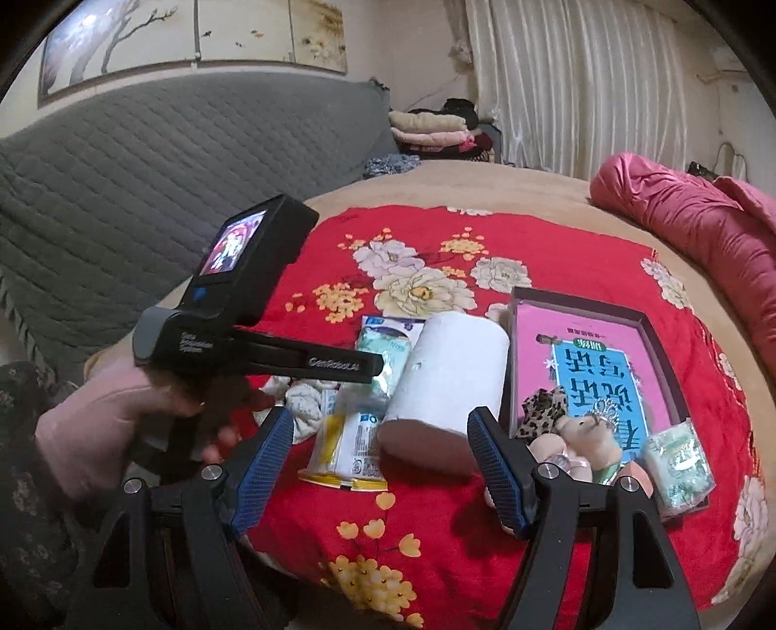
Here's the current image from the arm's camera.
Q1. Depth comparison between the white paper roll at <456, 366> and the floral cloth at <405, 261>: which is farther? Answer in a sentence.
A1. Comparing the white paper roll at <456, 366> with the floral cloth at <405, 261>, the object at greater depth is the floral cloth.

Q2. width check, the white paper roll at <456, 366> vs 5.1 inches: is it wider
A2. No.

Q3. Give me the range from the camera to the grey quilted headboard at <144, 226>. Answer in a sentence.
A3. From where the picture was taken, the grey quilted headboard at <144, 226> is about 48.6 centimetres away.

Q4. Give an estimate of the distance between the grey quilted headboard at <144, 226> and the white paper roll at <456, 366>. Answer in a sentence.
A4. The direct distance between the grey quilted headboard at <144, 226> and the white paper roll at <456, 366> works out to 70.4 centimetres.

